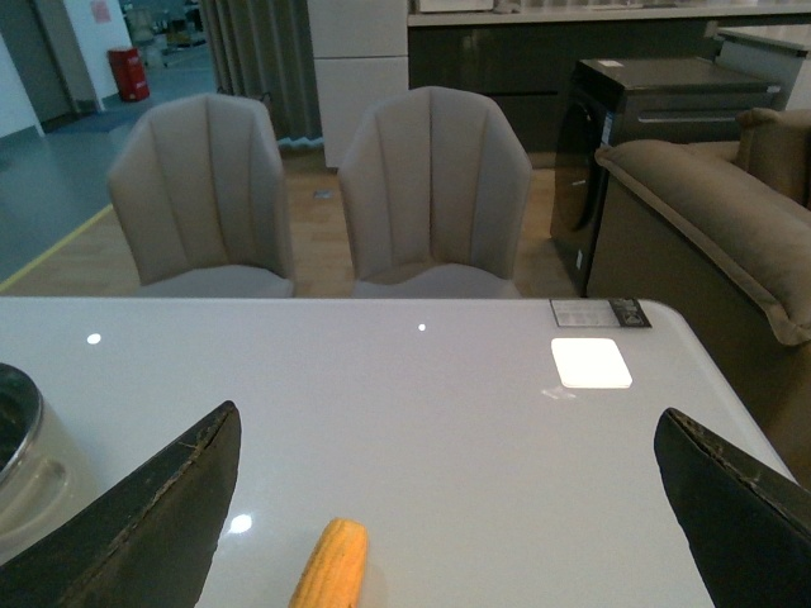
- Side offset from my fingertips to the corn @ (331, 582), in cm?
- left by 6.3 cm
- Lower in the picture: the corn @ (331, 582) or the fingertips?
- the corn @ (331, 582)
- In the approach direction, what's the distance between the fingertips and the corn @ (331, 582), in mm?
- approximately 142 mm
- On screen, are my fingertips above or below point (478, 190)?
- below
